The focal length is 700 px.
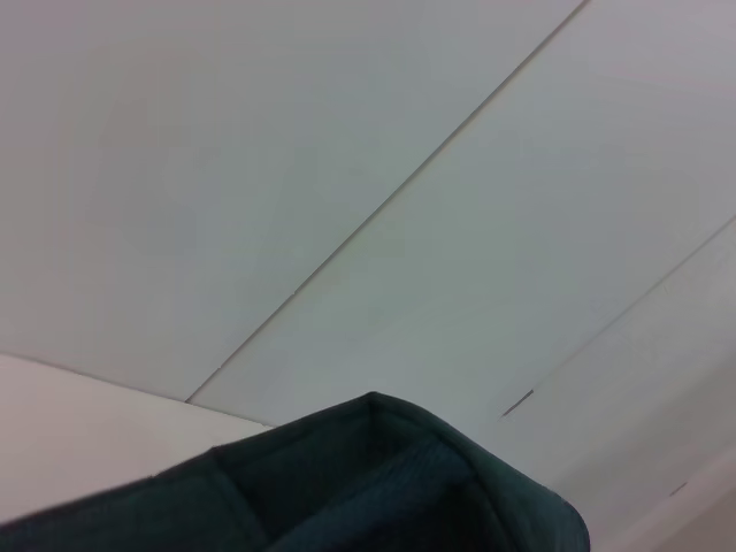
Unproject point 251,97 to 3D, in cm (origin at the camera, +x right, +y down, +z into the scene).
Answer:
(-5.9, -9.9, 38.1)

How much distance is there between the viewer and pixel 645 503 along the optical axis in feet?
4.331

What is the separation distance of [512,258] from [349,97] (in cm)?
23.9

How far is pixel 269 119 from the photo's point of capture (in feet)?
1.295

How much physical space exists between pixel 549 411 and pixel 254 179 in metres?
0.550

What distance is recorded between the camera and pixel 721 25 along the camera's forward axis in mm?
506

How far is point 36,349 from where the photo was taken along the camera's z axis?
43.2 centimetres

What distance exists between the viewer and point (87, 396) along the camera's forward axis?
45.4 cm

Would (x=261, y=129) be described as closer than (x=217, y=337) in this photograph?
Yes

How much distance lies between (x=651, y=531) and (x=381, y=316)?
1.229m

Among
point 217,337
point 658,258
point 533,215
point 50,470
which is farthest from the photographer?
point 658,258

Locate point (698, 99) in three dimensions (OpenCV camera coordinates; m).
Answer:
(0.264, -0.141, 0.552)

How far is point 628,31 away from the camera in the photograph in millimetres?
470

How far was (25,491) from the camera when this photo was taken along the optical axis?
365 millimetres

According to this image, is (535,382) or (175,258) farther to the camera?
(535,382)

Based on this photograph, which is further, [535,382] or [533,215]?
[535,382]

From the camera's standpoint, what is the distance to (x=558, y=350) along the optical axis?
739 millimetres

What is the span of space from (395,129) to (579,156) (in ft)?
0.568

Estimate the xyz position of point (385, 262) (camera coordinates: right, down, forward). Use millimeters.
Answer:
(19, -13, 520)

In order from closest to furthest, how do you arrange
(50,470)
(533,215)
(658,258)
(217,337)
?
(50,470) → (217,337) → (533,215) → (658,258)

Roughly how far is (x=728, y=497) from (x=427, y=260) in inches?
58.71

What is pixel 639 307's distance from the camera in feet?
2.482

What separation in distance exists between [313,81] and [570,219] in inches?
11.24
